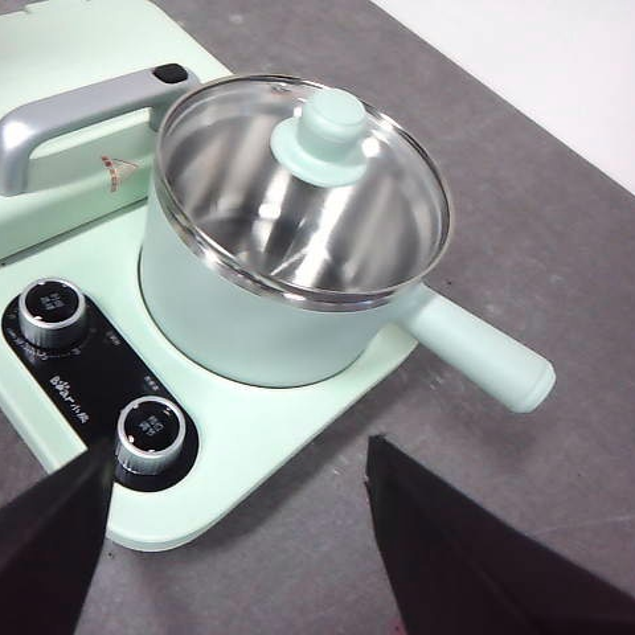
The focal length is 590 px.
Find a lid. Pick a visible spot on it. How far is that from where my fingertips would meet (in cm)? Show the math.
Where the fingertips would meet: at (244, 458), depth: about 12.3 cm
Lid: at (295, 152), depth: about 28.2 cm
Forward = object depth - fingertip depth = 28.2 - 12.3 = 15.9 cm
Right of the fingertips: about 2.6 cm
Down from the fingertips: about -10.7 cm
Straight-line distance = sqrt(forward^2 + right^2 + down^2) = sqrt(15.9^2 + 2.6^2 + (-10.7)^2) = 19.3 cm
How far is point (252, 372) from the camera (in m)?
0.32
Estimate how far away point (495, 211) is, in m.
0.56
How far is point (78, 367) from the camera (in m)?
0.31
